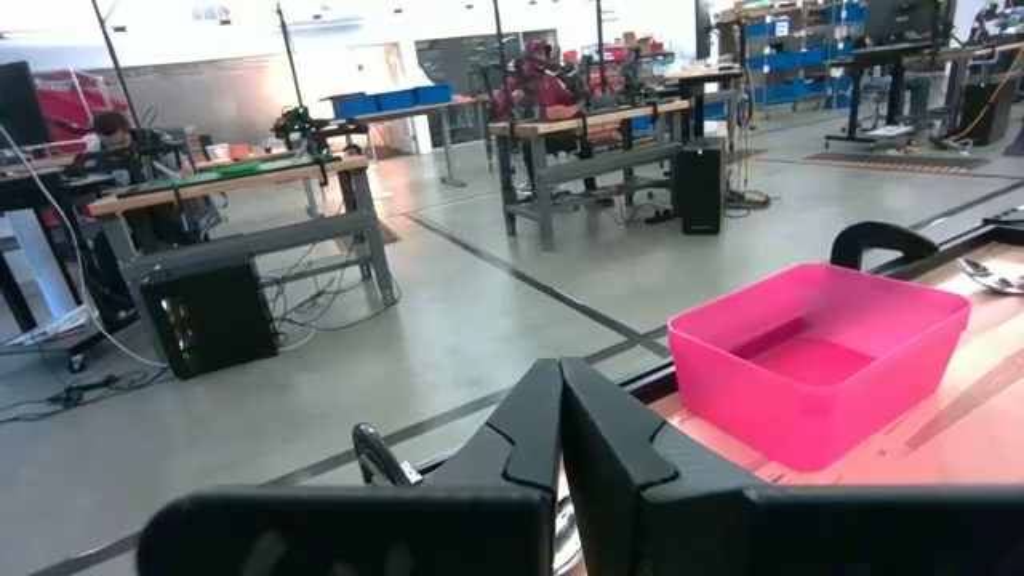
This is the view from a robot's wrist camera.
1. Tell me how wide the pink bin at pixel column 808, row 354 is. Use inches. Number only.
8.0
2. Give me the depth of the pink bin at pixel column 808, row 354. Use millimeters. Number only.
437
